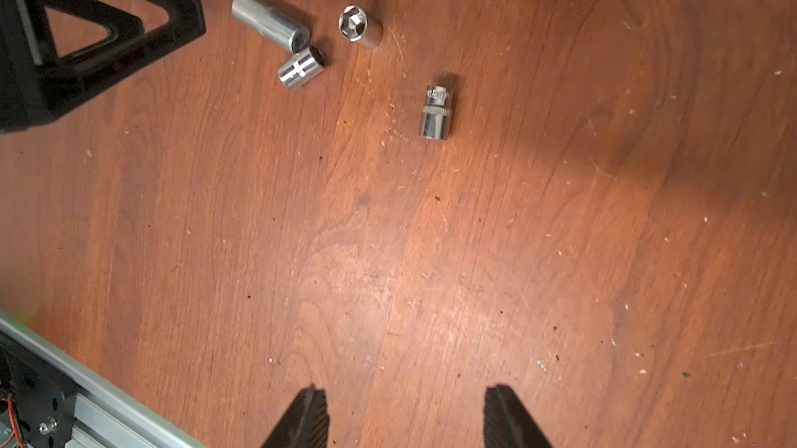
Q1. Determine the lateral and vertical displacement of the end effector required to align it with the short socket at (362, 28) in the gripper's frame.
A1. 2.9 cm to the left, then 6.5 cm up

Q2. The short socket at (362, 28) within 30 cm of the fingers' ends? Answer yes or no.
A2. Yes

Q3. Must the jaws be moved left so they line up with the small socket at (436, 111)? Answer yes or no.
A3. No

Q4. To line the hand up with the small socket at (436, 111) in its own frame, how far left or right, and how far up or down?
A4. 1.1 cm to the right, then 3.2 cm up

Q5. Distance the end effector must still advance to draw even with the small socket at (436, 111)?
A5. 13.1 cm

